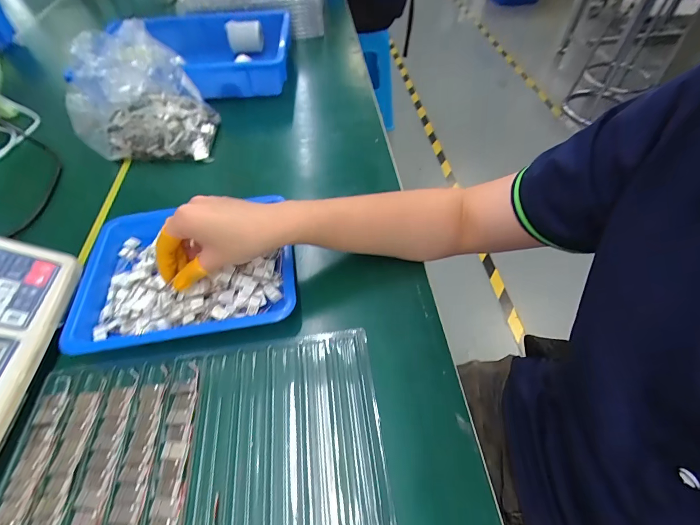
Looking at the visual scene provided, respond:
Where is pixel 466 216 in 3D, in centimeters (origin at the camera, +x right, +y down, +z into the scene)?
(12.1, -4.8, 35.6)

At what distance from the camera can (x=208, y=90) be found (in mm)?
623

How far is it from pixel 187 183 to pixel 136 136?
0.315 ft

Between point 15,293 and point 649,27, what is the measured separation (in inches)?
98.37

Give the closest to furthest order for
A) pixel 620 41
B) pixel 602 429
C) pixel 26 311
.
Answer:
pixel 602 429
pixel 26 311
pixel 620 41

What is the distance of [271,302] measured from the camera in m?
0.352

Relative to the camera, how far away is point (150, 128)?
1.746 feet

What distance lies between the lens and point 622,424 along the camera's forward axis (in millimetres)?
250

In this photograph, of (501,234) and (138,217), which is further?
(138,217)

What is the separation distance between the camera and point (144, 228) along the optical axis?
16.20 inches

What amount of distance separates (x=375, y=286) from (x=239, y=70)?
1.503ft

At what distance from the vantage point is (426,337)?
1.085ft

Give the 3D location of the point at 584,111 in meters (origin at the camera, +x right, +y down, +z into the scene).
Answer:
(1.239, -0.800, 1.817)

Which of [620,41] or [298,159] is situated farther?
[620,41]

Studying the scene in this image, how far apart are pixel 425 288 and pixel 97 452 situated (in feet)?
1.043

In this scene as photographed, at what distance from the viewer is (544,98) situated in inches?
79.30

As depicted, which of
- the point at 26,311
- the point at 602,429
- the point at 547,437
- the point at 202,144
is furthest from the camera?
the point at 202,144

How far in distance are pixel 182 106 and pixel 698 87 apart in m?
0.582

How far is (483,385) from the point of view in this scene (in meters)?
0.466

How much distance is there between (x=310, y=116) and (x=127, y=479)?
0.516m

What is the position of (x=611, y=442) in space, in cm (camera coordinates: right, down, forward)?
(19.8, 13.7, 26.0)

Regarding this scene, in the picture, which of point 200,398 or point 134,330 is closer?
point 200,398

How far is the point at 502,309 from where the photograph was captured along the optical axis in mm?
1161
